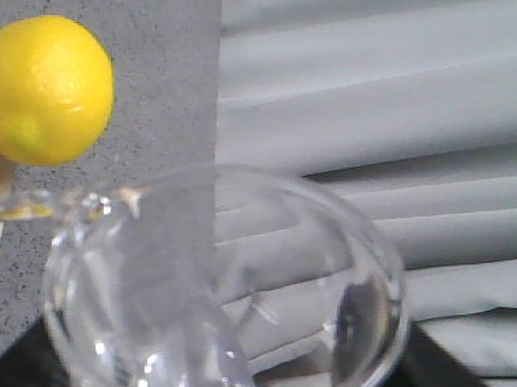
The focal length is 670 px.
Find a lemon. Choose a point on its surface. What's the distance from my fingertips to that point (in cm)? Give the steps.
Where the fingertips would meet: at (230, 335), depth ≈ 11.7 cm
Lemon: at (41, 76), depth ≈ 29.0 cm
Ahead = object depth - fingertip depth = 29.0 - 11.7 = 17.3 cm
Right of the fingertips ≈ -8.1 cm
Down from the fingertips ≈ -6.5 cm
Straight-line distance = sqrt(ahead^2 + right^2 + down^2) = sqrt(17.3^2 + (-8.1)^2 + (-6.5)^2) = 20.2 cm
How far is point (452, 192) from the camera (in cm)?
58.6
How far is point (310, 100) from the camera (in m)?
0.685
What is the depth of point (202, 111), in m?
0.676
